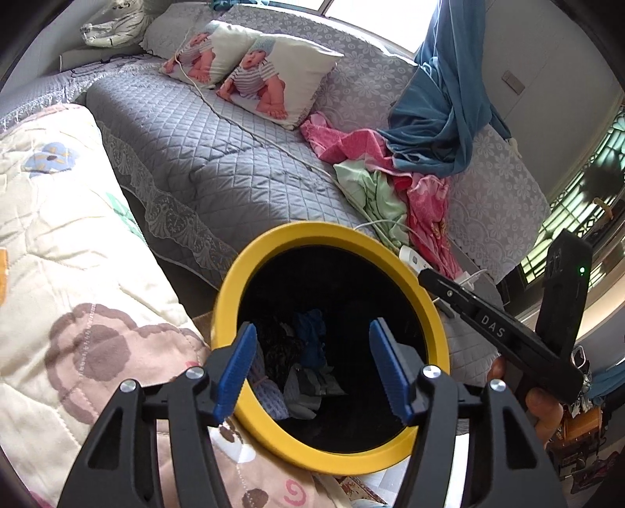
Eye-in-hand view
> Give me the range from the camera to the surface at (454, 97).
Maybe 56 cm.
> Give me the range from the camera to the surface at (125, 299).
Maybe 13 cm.
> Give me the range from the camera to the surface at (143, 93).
Maybe 49 cm.
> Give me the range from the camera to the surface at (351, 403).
Maybe 33 cm.
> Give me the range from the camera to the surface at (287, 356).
Maybe 36 cm.
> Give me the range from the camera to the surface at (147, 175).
Maybe 45 cm.
